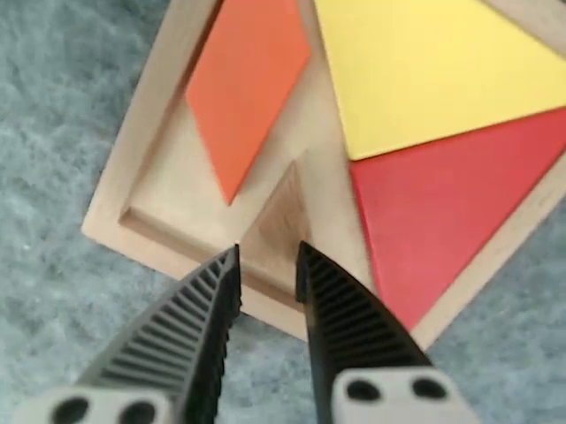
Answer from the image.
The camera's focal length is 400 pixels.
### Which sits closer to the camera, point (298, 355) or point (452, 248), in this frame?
point (452, 248)

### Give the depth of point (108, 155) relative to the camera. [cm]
11.9 centimeters

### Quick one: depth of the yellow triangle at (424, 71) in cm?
10.3 centimeters

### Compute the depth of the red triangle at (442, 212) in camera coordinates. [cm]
11.6 centimeters

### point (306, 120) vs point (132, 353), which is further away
point (306, 120)

